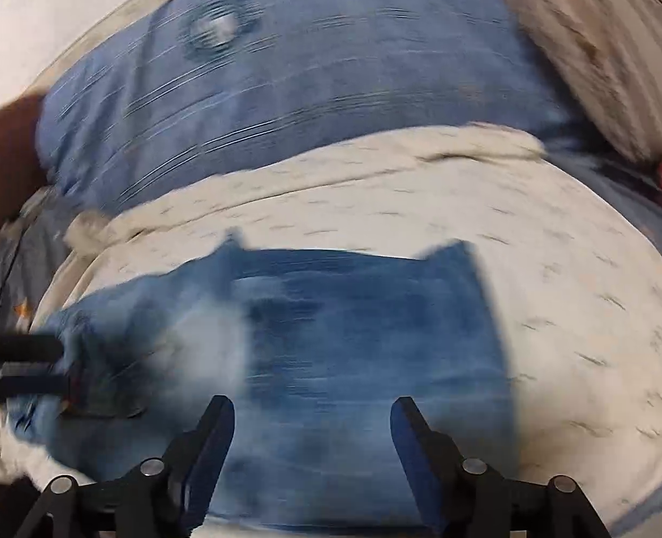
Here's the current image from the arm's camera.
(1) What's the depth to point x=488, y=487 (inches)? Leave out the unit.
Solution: 2.4
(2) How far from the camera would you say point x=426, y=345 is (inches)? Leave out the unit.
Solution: 7.9
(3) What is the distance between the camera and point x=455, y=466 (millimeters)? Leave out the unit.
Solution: 72
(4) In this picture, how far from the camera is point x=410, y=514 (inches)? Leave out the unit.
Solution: 5.2
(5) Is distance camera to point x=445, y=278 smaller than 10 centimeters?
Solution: Nope
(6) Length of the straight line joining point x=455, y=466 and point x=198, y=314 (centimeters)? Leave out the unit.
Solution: 23.9
